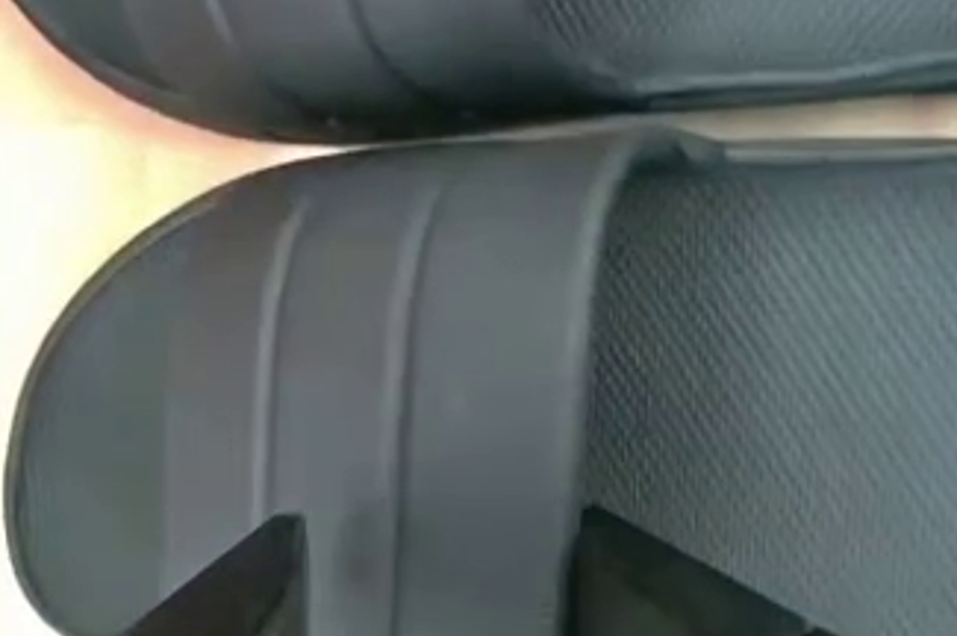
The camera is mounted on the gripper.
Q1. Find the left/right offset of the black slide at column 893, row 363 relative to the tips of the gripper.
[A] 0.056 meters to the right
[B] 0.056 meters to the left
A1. A

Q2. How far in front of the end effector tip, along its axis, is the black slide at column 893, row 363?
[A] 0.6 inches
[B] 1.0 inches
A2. A

